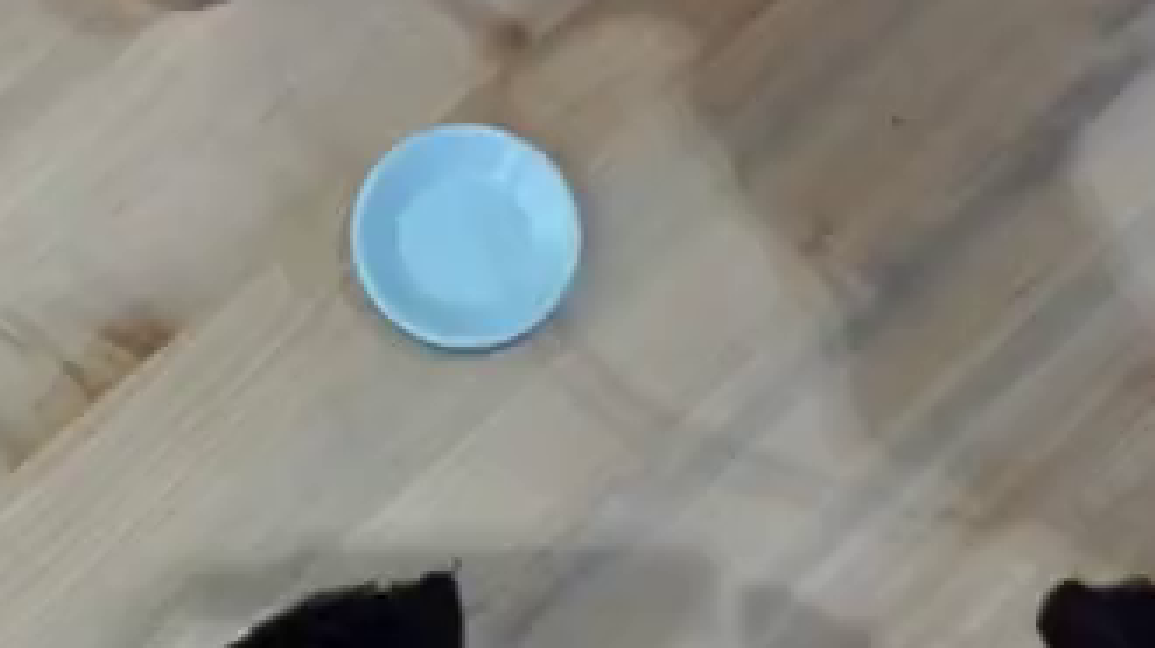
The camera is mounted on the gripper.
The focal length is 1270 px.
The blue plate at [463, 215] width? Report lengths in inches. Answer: roughly 3.1 in
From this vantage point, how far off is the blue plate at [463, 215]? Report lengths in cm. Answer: roughly 44.6 cm
